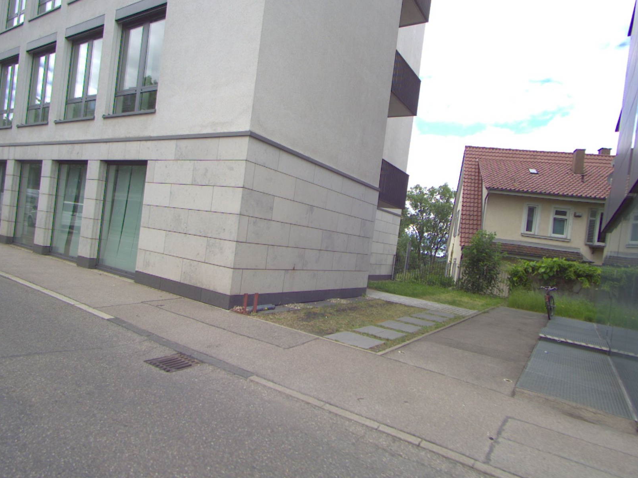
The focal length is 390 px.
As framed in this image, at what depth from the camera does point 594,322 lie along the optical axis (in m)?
12.9

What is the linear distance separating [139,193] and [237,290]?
440 cm

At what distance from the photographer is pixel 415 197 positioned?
65.0m

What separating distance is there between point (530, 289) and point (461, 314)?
8.12 meters

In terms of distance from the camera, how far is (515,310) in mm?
13563

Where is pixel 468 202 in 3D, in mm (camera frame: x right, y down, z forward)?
(8908, -2075, 23459)

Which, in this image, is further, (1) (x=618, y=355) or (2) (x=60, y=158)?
(2) (x=60, y=158)

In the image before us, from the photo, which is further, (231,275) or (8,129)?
(8,129)

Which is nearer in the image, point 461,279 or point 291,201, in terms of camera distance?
point 291,201

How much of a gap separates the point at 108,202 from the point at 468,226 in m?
18.3

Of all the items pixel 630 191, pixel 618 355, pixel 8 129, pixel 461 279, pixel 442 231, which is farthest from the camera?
pixel 442 231

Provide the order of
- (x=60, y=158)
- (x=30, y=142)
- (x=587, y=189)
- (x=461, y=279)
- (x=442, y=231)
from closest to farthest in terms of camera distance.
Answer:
1. (x=60, y=158)
2. (x=30, y=142)
3. (x=461, y=279)
4. (x=587, y=189)
5. (x=442, y=231)

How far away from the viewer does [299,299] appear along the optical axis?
30.7ft

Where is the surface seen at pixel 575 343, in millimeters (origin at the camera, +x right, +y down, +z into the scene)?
(5660, 2213, 8620)

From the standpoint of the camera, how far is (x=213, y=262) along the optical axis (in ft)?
25.5

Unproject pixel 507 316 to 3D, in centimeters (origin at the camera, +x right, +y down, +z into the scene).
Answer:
(551, 220, 1144)

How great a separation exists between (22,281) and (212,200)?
4103mm

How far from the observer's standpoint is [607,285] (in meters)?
14.9

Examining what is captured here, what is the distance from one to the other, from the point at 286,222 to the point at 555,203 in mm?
17933

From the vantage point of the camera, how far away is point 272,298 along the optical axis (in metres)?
8.48

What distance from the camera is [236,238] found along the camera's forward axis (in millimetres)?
7478

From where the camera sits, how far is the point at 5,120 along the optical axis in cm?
1488

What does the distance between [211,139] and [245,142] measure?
92cm
